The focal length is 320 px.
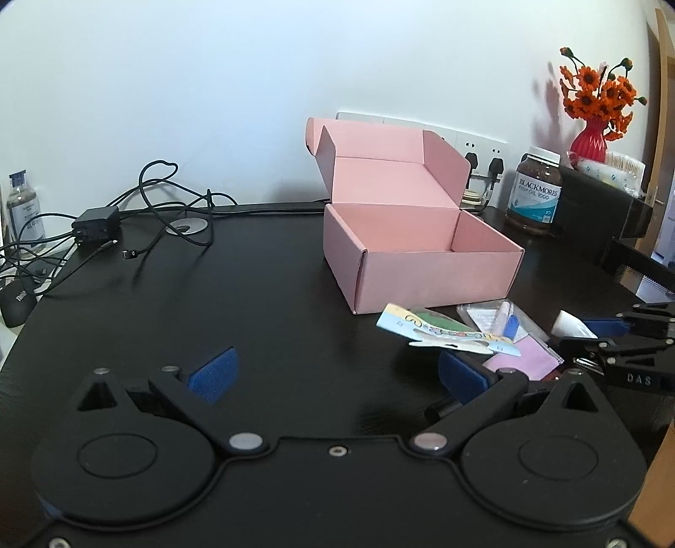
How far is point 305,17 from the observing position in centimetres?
38.5

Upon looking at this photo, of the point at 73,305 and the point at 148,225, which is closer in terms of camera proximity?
the point at 73,305

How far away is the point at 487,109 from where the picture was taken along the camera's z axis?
0.568m

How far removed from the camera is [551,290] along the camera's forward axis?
1.089ft

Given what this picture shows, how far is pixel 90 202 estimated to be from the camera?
40.3 centimetres

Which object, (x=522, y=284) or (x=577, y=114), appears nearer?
(x=522, y=284)

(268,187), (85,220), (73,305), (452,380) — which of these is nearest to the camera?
(452,380)

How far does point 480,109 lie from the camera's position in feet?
1.844

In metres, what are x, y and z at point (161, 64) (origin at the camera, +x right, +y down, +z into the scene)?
(-0.272, -0.326, 0.350)

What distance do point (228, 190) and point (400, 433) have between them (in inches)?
17.88

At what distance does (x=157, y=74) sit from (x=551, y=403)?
22.17 inches

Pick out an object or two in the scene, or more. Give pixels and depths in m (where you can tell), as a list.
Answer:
- brown fish-oil jar (534,194): 0.484 m
- open pink cardboard box (422,270): 0.250 m
- white tube (568,323): 0.224 m
- lilac packet (523,358): 0.186 m
- cartoon card (443,333)
- mouse (17,304)

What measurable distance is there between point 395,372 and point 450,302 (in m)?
0.105

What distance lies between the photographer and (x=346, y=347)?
0.225 metres

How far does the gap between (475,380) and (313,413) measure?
103 millimetres

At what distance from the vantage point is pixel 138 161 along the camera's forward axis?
1.348 feet

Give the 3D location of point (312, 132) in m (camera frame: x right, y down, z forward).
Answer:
(-0.030, -0.171, 0.350)

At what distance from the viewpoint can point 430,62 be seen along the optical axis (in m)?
0.485
